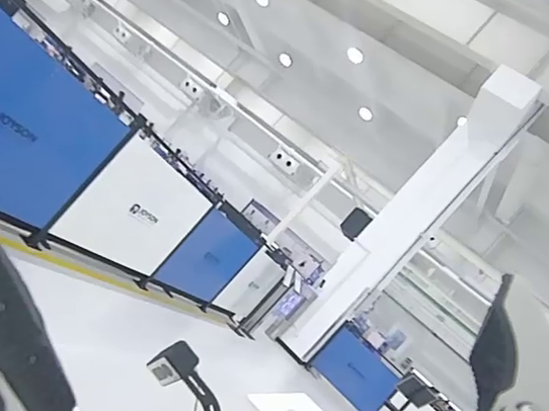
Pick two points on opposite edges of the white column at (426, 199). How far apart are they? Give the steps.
True size ≈ 502.5 cm
Edges: (298, 354), (527, 78)
Size in pixels = √((527 - 298)² + (354 - 78)²) = 359 px
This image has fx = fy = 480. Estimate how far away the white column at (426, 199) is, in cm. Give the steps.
Depth = focal length × true size / size in pixels = 480 × 502.5 / 359 = 671.9 cm
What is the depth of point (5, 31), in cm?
232.4
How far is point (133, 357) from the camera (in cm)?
315.4
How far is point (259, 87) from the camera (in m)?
8.54
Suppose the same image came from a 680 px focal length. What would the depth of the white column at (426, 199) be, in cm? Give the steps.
Depth = focal length × true size / size in pixels = 680 × 502.5 / 359 = 951.8 cm
